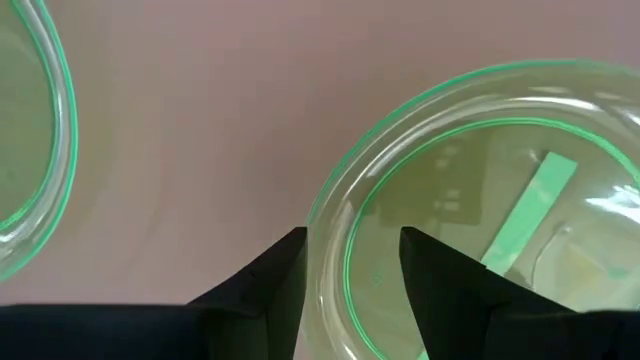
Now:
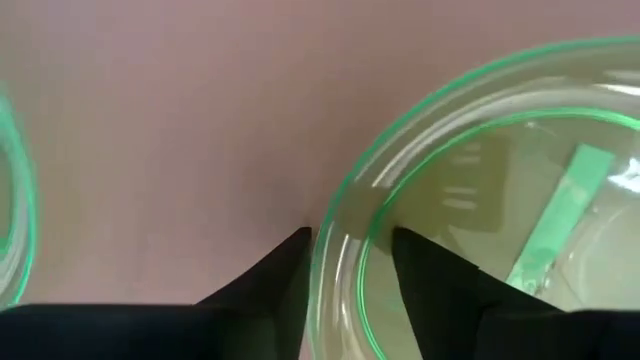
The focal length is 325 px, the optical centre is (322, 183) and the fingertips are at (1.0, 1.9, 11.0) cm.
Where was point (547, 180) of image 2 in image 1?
[518, 180]
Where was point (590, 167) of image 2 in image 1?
[556, 172]
